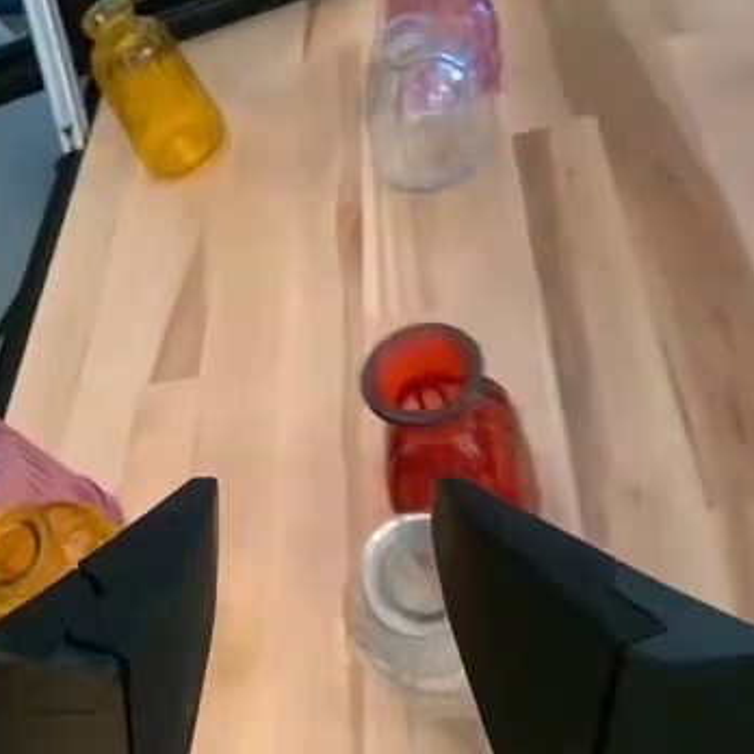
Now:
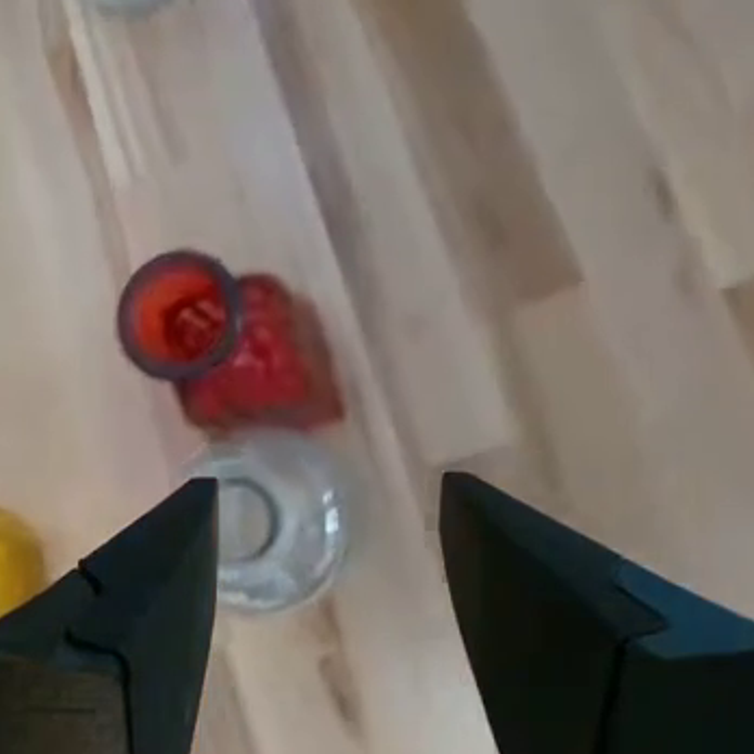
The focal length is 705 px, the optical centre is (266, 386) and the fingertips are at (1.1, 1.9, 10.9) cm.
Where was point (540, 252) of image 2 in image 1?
out of view
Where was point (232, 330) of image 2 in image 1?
[465, 400]
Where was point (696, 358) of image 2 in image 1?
out of view
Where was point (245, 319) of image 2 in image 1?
[479, 400]
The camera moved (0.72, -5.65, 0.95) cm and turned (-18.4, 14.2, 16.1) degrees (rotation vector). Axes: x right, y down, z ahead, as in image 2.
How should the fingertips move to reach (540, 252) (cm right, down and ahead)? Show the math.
Match in image 1: out of view, so can't triangulate
Estimated depth ≈ 28.0 cm
Right of the camera = (x - centre x) * depth / focal length = (540 - 266) * 28.0 / 705 = 10.9 cm
Down from the camera = (y - centre y) * depth / focal length = (252 - 386) * 28.0 / 705 = -5.3 cm
Offset = (right, down, depth) - fingertips = (10.9, -5.3, 28.0) - (1.1, 1.9, 10.9) = (9.8, -7.2, 17.1) cm
If I closed now, would that point be between the fingertips? no
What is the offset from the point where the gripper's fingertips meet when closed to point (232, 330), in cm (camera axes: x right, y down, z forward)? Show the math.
Match in image 1: (465, 400)
Lens distortion: small
Without the rotation = (465, 400) rotated by (18.4, -14.2, -16.1) degrees = (255, 139)
Shift in y = 139 - 330 = -191 px
Pixels from centre = 139 - 386 = -247 px
Depth = (focal length * move down - pixels from centre * move ahead) / shift = (705 * (-5.65) - (-247) * 0.95) / (-191) = (-3983.25 - (-234.65)) / (-191) = -3748.6 / (-191) = 19.6 cm
Right of the camera = (x - centre x) * depth / focal length = (232 - 266) * 19.6 / 705 = -0.9 cm
Down from the camera = (y - centre y) * depth / focal length = (330 - 386) * 19.6 / 705 = -1.6 cm
Offset = (right, down, depth) - fingertips = (-0.9, -1.6, 19.6) - (1.1, 1.9, 10.9) = (-2.0, -3.5, 8.7) cm
If I closed now, would that point be between the fingertips? no
